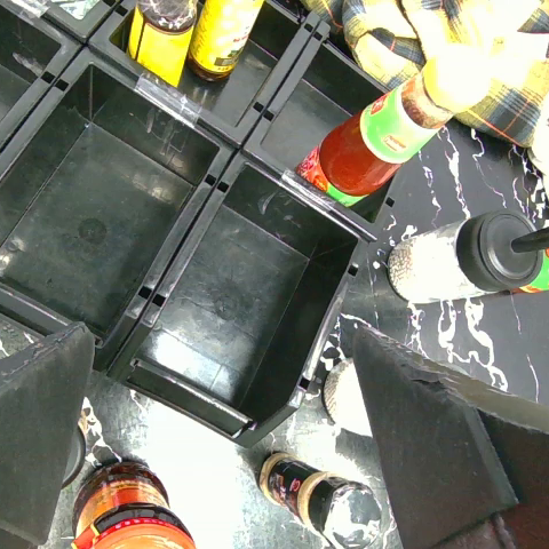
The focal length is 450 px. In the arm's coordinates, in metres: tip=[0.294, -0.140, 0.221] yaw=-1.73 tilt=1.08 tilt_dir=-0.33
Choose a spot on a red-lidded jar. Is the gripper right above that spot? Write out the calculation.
Red-lidded jar: at (129, 515)
Going straight down, the gripper lands at: (147, 352)
Offset right in the image ≈ -0.020 m
Offset up in the image ≈ -0.081 m
Image right, in the arm's axes = (cos(yaw), sin(yaw)) = (cos(-1.73), sin(-1.73)) = (-0.159, -0.987)
Image up, in the arm's axes = (-sin(yaw), cos(yaw)) = (0.987, -0.159)
Move = offset right · image right + offset up · image up = -0.020 · (-0.159, -0.987) + (-0.081) · (0.987, -0.159) = (-0.077, 0.033) m
Goal = tip + move = (0.294, -0.140) + (-0.077, 0.033) = (0.217, -0.107) m
Distance to move = √((-0.077)² + 0.033²) = 0.084 m
Lined up (within 0.02 m)? 0.084 ≥ 0.02, so no
